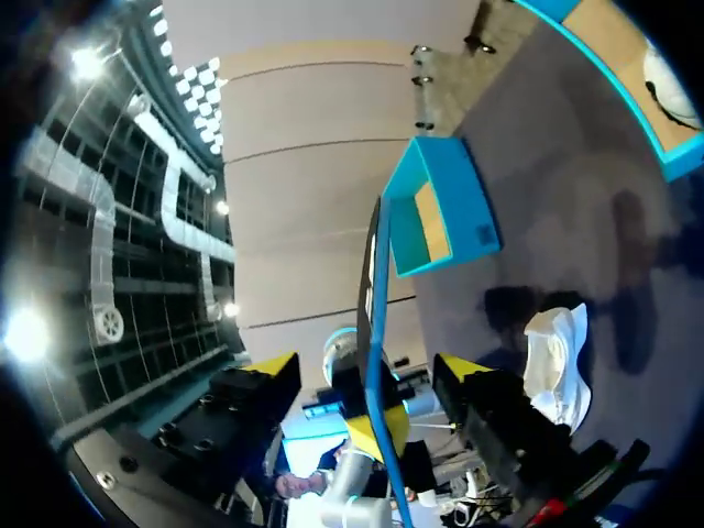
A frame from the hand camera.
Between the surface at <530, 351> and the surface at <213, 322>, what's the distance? 678 cm
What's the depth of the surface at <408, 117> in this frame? 183 cm
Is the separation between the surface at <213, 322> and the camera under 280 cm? no
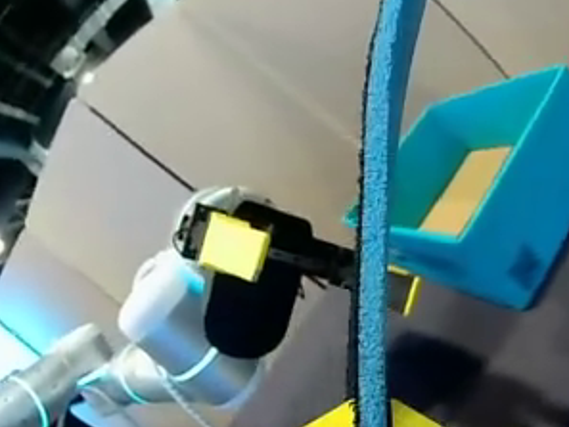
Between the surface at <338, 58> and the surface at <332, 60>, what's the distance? 3 cm
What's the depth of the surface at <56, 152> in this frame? 163 cm
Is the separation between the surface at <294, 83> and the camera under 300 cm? yes
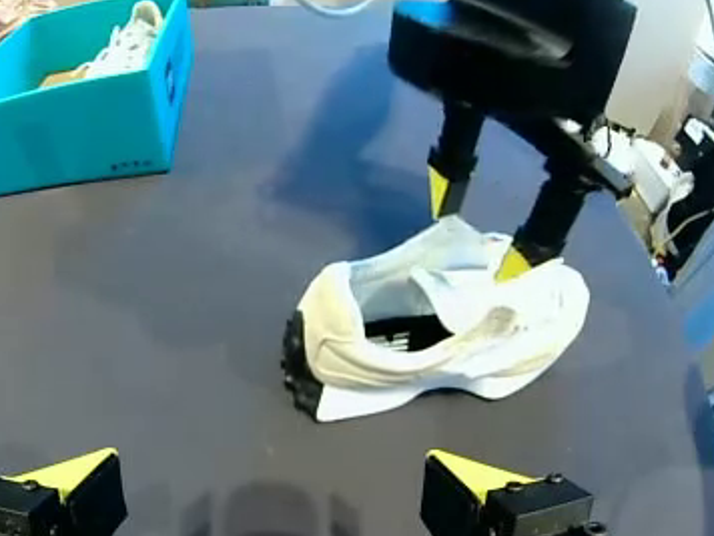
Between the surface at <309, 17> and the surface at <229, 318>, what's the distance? 79 cm
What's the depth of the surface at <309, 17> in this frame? 85 cm
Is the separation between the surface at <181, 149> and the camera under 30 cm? no
